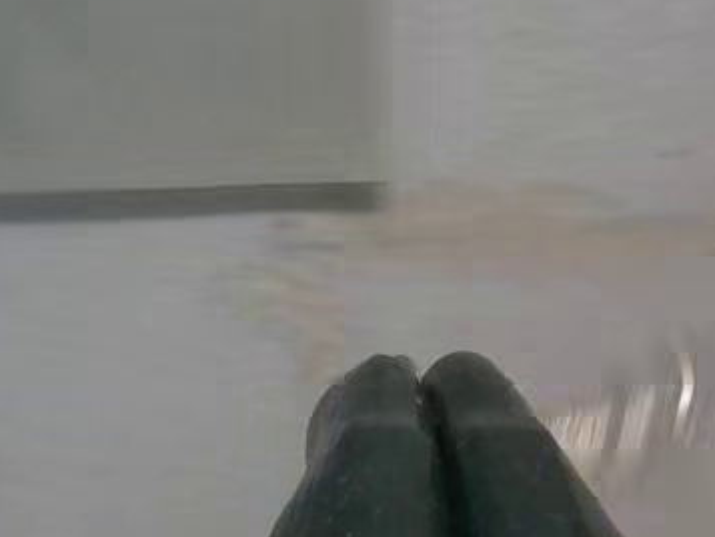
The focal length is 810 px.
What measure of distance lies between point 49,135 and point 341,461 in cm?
23.9

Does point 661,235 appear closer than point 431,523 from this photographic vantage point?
No

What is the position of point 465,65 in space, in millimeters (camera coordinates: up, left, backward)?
(65, -34, -269)

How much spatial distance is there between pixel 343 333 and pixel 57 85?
12.9 cm

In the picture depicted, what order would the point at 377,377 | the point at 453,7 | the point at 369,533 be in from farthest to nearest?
1. the point at 453,7
2. the point at 377,377
3. the point at 369,533

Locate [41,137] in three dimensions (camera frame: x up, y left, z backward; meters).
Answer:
(0.044, 0.107, -0.278)

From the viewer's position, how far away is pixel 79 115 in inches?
10.79

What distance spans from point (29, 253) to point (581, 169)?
19.7cm

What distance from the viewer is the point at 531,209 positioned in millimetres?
285

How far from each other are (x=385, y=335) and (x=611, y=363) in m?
0.085

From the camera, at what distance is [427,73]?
10.60 inches

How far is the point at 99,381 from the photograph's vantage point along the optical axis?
0.313 metres

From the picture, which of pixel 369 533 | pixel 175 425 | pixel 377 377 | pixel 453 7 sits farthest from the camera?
pixel 175 425

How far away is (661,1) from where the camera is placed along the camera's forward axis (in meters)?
0.262

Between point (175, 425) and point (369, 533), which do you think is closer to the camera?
point (369, 533)

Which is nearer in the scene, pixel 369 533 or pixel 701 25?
pixel 369 533

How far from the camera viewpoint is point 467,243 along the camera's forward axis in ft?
0.948

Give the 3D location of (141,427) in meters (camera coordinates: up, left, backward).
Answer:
(-0.063, 0.086, -0.319)

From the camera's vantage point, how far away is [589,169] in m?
0.280

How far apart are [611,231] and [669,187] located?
0.024m

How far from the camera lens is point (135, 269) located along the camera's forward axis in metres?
0.295

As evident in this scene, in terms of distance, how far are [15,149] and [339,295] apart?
0.400 ft

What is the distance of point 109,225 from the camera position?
11.38 inches
